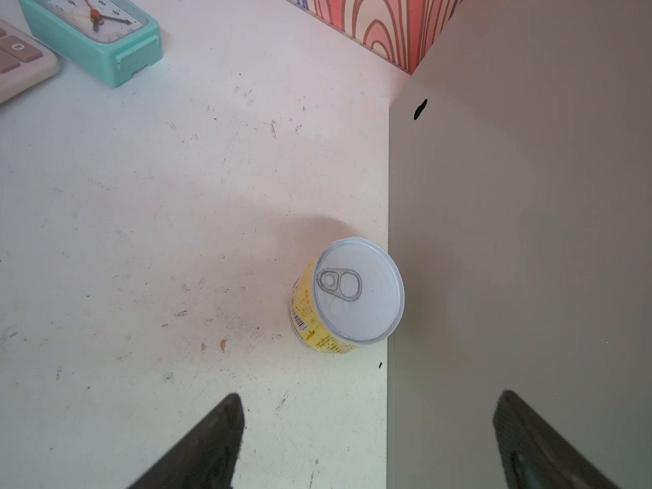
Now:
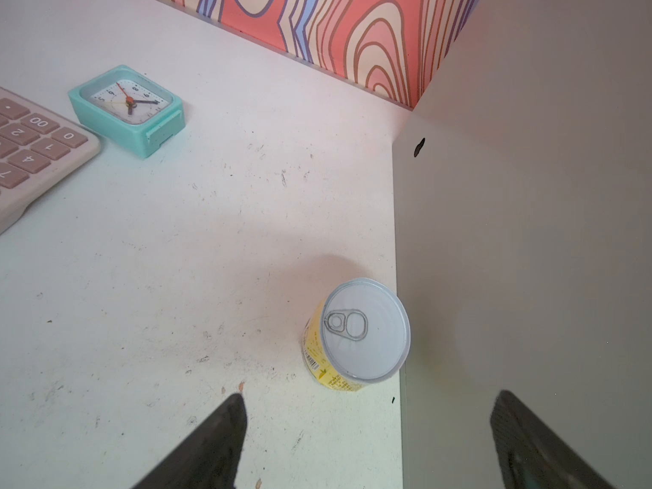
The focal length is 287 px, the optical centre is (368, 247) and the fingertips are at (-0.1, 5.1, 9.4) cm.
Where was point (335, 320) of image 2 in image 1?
[328, 278]
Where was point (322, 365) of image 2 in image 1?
[311, 325]
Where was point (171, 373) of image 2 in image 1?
[144, 326]
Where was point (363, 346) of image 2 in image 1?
[356, 307]
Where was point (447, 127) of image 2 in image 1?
[447, 96]
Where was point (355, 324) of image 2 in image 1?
[349, 284]
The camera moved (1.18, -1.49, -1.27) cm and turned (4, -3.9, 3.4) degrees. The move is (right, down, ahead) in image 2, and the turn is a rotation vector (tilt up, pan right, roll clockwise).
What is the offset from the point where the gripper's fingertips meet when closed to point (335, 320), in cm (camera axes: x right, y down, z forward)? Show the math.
Same point in image 1: (328, 278)
Lens distortion: small, but non-square pixels can throw off triangulation
Depth by eye ≈ 21.2 cm
Right of the camera ≈ -2.5 cm
Down from the camera ≈ 5.0 cm
From the fingertips = (right, down, depth) - fingertips = (-2.5, 5.0, 21.2) - (-0.1, 5.1, 9.4) = (-2.4, -0.1, 11.8) cm
Between the fingers? no
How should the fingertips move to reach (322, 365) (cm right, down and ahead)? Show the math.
Same point in image 1: (311, 325)
Lens distortion: small, but non-square pixels can throw off triangulation
Depth by eye ≈ 22.1 cm
Right of the camera ≈ -3.6 cm
Down from the camera ≈ 8.5 cm
From the fingertips = (right, down, depth) - fingertips = (-3.6, 8.5, 22.1) - (-0.1, 5.1, 9.4) = (-3.5, 3.4, 12.7) cm
Between the fingers? no
